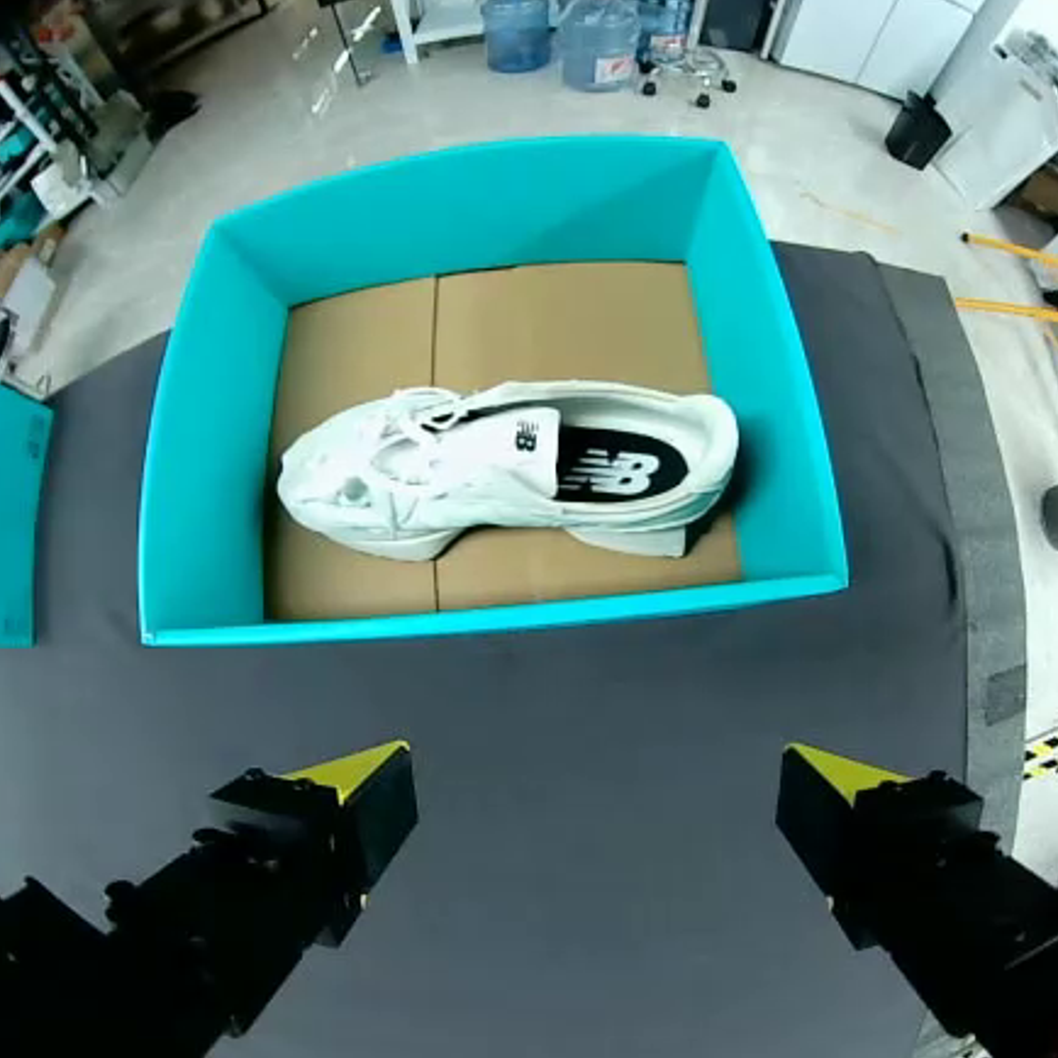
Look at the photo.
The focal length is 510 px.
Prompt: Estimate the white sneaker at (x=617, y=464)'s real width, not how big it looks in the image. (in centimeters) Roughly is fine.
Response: My estimate is 8 centimeters.

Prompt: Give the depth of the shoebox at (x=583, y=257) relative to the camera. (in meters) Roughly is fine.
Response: Looks like 0.37 meters.

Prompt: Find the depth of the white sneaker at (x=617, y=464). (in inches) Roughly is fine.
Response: About 12 inches from the camera.

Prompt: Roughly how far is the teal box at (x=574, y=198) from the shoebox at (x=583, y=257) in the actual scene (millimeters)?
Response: It comes to 72 millimeters.

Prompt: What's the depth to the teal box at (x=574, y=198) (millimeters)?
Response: It's roughly 296 millimeters from the lens.

